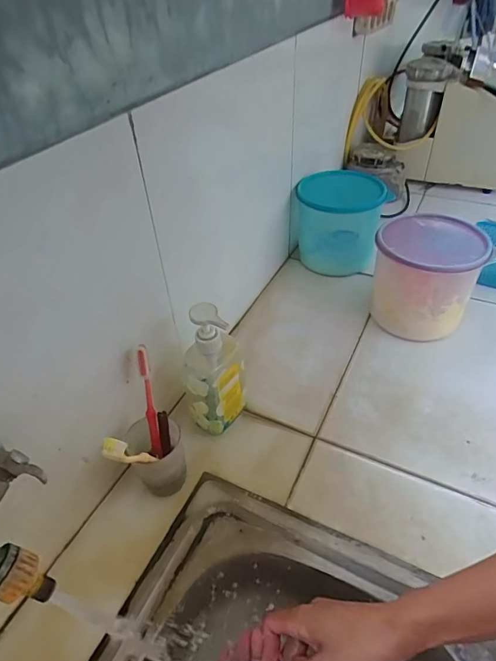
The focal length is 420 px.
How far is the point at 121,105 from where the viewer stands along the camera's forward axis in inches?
15.08

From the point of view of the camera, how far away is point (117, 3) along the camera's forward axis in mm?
347

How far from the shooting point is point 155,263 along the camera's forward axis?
50.6 centimetres

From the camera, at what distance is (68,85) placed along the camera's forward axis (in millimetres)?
328

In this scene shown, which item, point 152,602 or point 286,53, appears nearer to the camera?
point 152,602

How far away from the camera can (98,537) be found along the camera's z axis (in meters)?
0.489

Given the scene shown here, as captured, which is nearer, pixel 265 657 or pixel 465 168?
pixel 265 657

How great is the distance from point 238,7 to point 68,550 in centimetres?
65.3

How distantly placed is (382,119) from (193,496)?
4.100ft

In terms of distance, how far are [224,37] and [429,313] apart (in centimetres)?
46.6

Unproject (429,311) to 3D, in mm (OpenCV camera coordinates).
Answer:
(278, -29, 648)

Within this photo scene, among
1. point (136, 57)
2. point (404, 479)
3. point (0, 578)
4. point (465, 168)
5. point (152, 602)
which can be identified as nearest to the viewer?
point (0, 578)

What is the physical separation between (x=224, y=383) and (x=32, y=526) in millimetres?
257

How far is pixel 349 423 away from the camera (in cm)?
59.5

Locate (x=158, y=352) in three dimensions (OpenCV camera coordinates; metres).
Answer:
(-0.118, 0.028, 0.554)

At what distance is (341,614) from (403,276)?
0.443m

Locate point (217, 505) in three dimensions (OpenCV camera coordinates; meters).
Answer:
(-0.038, 0.216, 0.525)

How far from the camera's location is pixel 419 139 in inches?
40.54

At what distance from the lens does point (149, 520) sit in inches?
20.23

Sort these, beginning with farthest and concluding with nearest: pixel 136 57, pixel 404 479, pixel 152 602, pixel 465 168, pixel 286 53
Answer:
pixel 465 168, pixel 286 53, pixel 404 479, pixel 152 602, pixel 136 57

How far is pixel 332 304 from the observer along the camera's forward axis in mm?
783

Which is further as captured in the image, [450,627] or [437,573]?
[437,573]

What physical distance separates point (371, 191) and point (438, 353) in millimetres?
340
